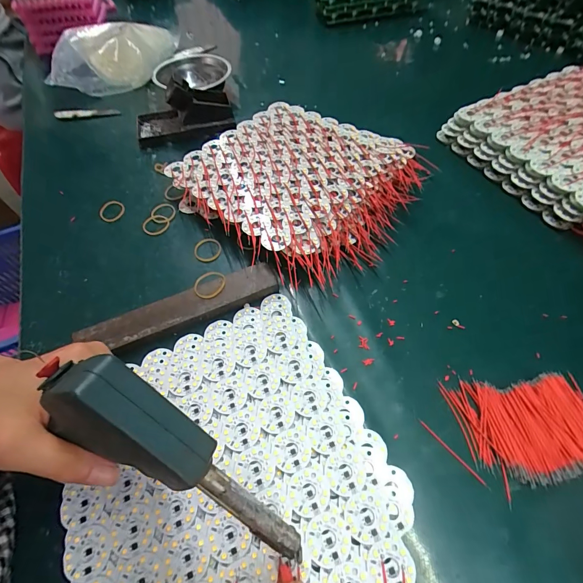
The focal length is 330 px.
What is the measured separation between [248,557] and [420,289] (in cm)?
27.3

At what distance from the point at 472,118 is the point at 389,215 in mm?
193

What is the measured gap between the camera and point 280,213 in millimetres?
366

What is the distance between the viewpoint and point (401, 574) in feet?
0.720

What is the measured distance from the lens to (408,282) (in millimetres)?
351

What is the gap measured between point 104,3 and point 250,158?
68.0 centimetres

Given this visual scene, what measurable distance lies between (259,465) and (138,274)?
237mm

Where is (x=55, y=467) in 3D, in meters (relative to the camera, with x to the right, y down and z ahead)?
(-0.132, 0.099, 0.186)

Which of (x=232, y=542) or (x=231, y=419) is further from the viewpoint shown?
(x=231, y=419)

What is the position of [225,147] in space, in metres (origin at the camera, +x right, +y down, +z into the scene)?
(-0.087, -0.191, 0.440)

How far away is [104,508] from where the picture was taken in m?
0.244

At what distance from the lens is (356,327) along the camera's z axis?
327 mm

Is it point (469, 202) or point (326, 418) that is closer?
point (326, 418)

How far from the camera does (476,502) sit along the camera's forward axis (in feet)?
0.800

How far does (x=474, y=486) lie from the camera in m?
0.250

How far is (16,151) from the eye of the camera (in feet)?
3.021

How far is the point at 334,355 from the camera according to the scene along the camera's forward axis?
0.312m

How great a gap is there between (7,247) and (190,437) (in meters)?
1.131

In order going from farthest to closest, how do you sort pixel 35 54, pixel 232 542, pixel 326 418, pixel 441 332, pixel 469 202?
pixel 35 54
pixel 469 202
pixel 441 332
pixel 326 418
pixel 232 542

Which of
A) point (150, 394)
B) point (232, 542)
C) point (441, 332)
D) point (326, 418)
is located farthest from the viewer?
point (441, 332)

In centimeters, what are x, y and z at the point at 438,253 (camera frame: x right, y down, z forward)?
(16.4, -4.3, 37.0)

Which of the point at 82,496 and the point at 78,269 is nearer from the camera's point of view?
the point at 82,496

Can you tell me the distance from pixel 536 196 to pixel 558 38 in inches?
17.03
